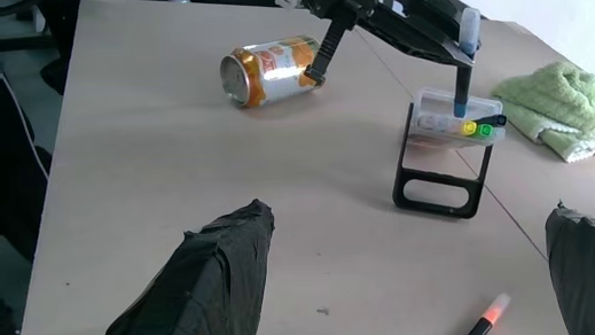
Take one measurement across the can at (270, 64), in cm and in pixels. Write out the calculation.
True size ≈ 5.5 cm
Edges: (266, 44), (277, 99)
Apparent size = sqrt((277 - 266)^2 + (99 - 44)^2) = 56 px
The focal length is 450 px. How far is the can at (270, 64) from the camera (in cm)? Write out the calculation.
Distance = focal length * true size / apparent size = 450 * 5.5 / 56 = 44.2 cm
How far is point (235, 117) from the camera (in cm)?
44.9
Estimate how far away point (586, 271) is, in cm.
8.2
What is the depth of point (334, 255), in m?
0.337
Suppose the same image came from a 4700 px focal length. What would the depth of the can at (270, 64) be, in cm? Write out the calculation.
Distance = focal length * true size / apparent size = 4700 * 5.5 / 56 = 461.6 cm
